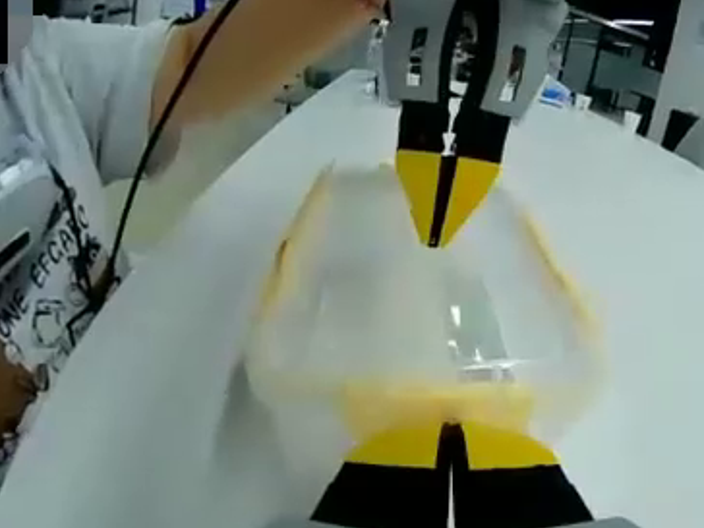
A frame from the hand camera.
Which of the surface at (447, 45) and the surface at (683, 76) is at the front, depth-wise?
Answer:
The surface at (447, 45)
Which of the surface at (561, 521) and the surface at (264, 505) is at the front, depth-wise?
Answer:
The surface at (561, 521)
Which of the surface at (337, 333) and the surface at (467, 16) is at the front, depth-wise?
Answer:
The surface at (467, 16)
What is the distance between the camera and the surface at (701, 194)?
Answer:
65.3 centimeters
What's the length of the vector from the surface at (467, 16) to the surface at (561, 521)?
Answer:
21.0 centimeters
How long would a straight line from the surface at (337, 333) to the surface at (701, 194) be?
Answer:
89.6 centimeters
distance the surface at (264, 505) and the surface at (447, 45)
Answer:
22.4 centimeters
